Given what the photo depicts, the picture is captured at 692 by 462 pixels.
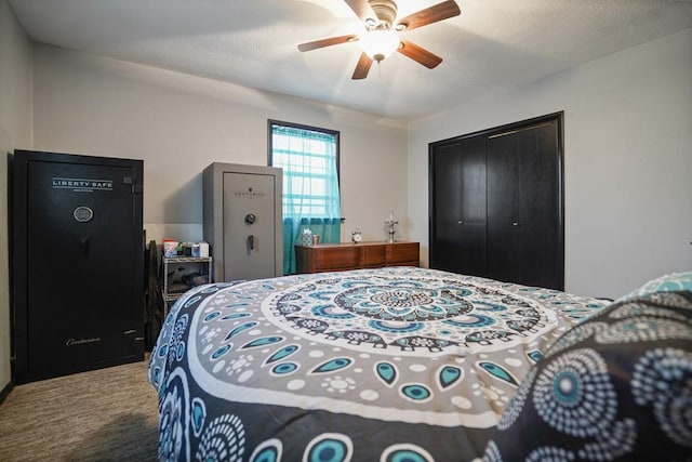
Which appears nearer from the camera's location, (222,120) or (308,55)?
(308,55)

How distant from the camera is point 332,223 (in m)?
4.21

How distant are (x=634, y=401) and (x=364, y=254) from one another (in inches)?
144

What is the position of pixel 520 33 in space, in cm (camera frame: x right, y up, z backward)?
(141, 160, -252)

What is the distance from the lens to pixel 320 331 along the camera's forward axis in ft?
3.23

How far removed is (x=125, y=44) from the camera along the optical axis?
106 inches

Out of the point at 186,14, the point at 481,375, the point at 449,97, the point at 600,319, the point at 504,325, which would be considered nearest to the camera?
the point at 600,319

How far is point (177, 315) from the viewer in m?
1.39

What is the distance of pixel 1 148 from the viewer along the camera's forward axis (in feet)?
6.77

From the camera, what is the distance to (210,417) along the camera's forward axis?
2.22 ft

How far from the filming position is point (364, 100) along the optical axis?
3943 millimetres

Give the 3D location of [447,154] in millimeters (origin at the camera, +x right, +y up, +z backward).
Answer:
(1425, 1082, -4402)

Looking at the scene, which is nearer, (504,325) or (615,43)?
(504,325)

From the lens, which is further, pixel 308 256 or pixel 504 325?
pixel 308 256

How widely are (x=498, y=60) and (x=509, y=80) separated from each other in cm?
56

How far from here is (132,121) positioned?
302cm

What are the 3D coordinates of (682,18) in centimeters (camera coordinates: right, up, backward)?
(256, 161, -237)

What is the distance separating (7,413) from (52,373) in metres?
0.46

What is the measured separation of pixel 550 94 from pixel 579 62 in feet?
1.15

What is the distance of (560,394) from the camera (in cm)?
37

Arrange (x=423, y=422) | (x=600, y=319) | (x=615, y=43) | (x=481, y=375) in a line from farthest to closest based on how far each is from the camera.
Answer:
1. (x=615, y=43)
2. (x=481, y=375)
3. (x=423, y=422)
4. (x=600, y=319)

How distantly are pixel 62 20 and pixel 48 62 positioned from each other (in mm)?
559

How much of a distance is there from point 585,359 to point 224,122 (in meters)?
3.74
